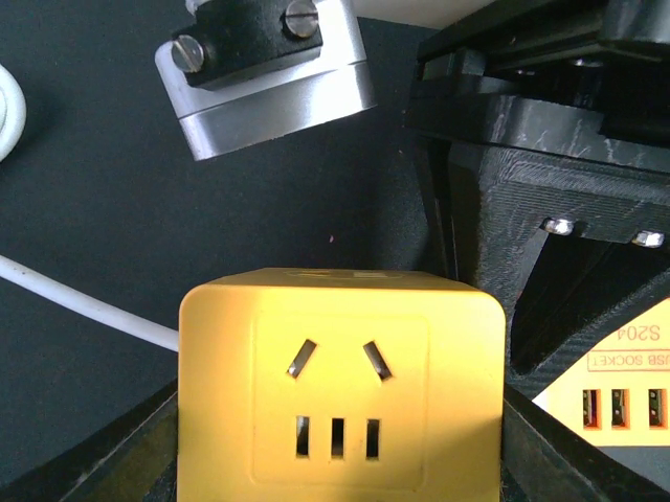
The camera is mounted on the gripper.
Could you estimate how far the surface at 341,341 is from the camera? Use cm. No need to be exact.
7 centimetres.
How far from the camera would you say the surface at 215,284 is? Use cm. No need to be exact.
7 centimetres.
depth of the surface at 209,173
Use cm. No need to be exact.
18 centimetres.
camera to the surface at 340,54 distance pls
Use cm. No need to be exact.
8 centimetres.
